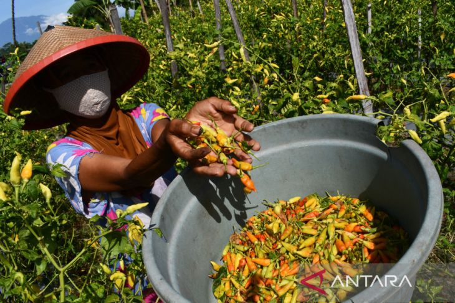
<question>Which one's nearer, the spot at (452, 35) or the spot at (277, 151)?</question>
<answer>The spot at (277, 151)</answer>
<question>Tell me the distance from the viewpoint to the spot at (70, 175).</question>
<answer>~1.19 m</answer>
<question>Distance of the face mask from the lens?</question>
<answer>~1.20 m</answer>
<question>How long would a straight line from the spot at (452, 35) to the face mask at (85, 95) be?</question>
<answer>~1.38 m</answer>
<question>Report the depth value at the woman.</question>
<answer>~1.31 m</answer>
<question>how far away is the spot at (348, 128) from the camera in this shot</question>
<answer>~1.22 m</answer>
